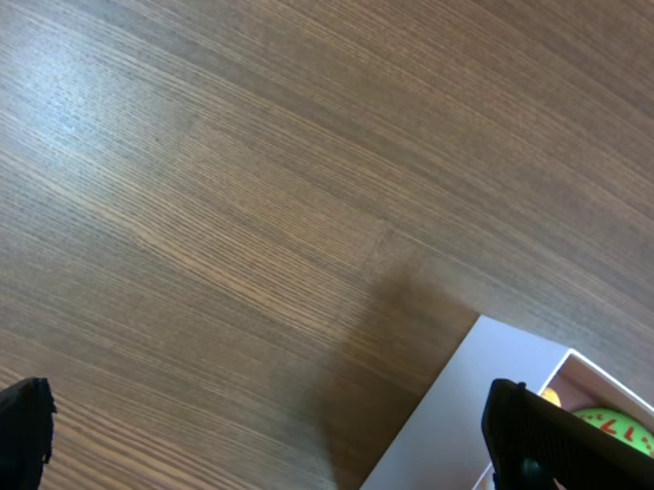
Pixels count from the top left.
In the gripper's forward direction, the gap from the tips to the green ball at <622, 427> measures 16.4cm.
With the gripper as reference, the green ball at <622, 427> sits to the right.
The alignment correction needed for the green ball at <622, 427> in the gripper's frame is 25.9cm right and 19.5cm down.
